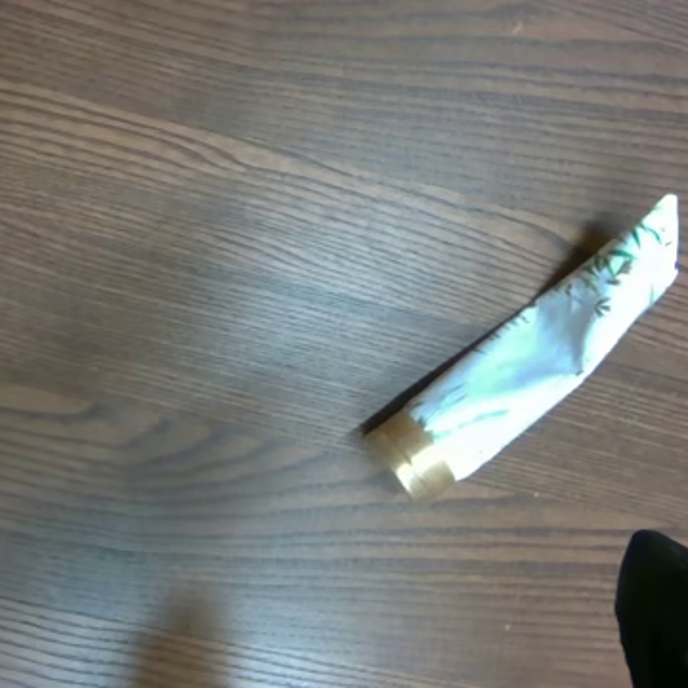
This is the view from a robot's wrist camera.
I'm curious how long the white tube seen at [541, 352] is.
19.5 centimetres.
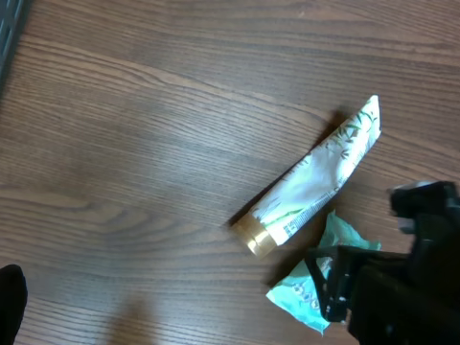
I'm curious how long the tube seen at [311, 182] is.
19.7 centimetres.
